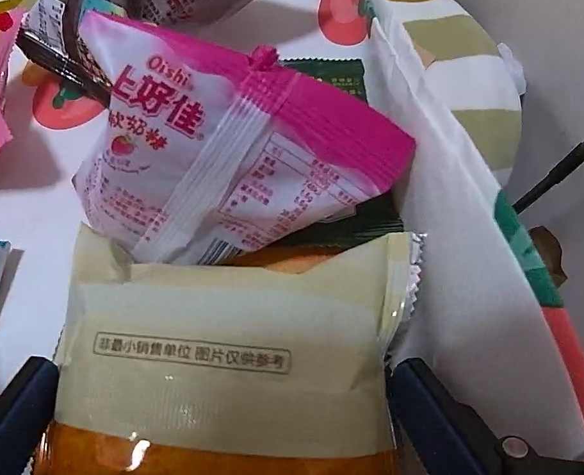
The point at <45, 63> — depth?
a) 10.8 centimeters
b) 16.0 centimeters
b

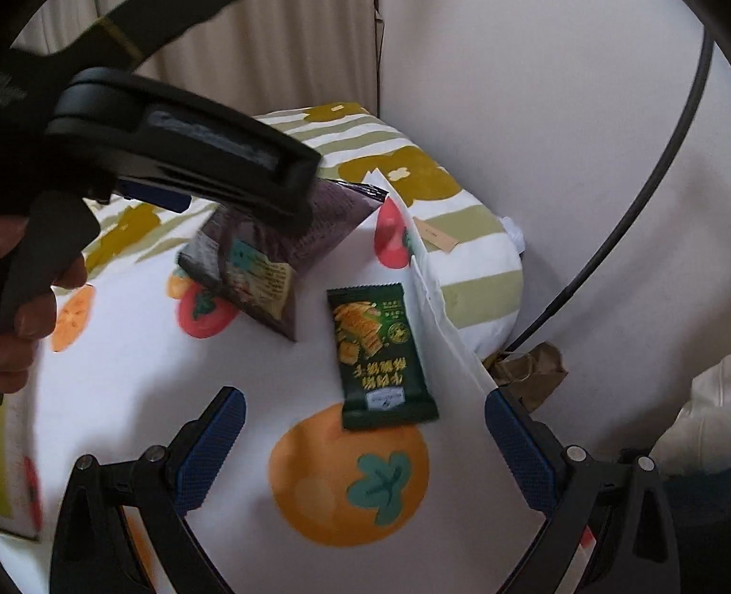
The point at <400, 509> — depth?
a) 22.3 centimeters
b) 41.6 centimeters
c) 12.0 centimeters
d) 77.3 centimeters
c

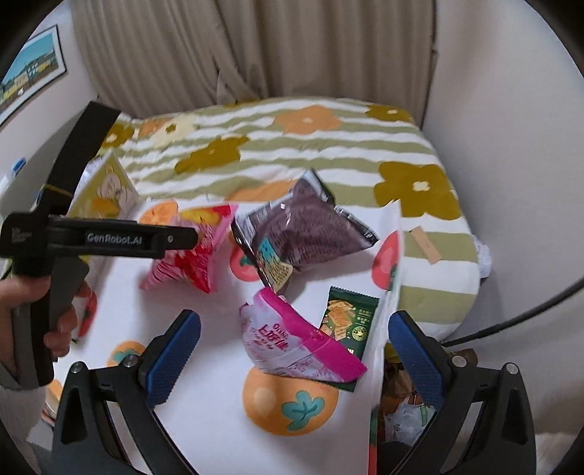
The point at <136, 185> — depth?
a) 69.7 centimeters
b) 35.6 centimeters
a

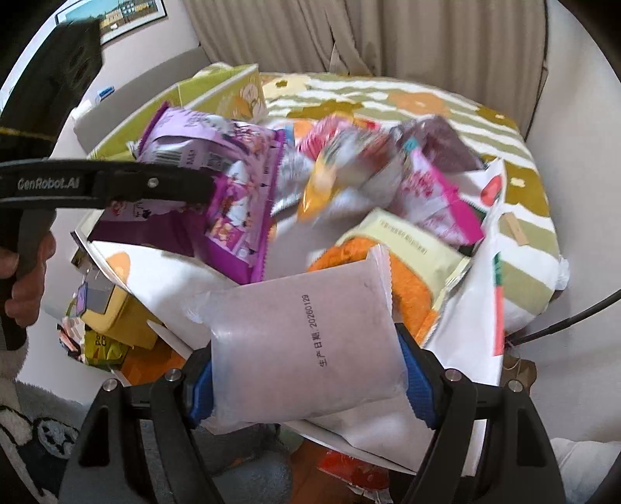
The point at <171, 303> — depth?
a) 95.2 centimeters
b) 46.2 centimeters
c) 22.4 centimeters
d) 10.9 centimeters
c

